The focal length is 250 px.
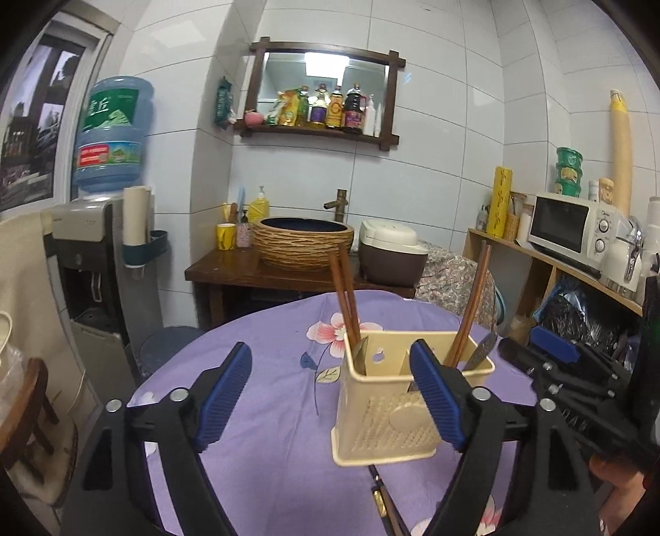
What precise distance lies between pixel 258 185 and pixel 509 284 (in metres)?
1.375

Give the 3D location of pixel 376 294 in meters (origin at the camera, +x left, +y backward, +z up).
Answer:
(-0.124, -0.675, -0.047)

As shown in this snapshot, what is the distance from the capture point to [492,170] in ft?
3.762

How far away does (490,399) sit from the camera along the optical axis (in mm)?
69

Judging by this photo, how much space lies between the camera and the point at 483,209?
1184 mm

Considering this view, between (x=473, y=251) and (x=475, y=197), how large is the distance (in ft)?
1.022

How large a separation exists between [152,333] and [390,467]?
942 mm

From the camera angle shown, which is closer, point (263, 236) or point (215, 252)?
point (263, 236)

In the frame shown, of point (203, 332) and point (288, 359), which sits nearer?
point (288, 359)

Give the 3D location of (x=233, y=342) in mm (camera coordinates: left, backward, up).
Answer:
(177, -429, -119)

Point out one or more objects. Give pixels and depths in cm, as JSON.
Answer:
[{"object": "cream utensil caddy", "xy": [386, 406], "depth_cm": 19.3}, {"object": "purple tablecloth", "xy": [264, 454], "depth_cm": 23.5}]

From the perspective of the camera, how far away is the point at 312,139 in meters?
1.060

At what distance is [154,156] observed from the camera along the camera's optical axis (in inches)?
26.05

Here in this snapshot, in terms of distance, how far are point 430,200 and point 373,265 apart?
2.132 feet

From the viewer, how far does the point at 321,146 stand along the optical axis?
1075 millimetres

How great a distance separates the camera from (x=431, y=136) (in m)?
1.078

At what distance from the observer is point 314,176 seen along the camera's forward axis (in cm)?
112.1

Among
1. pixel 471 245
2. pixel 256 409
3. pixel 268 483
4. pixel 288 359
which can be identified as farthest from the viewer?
pixel 471 245
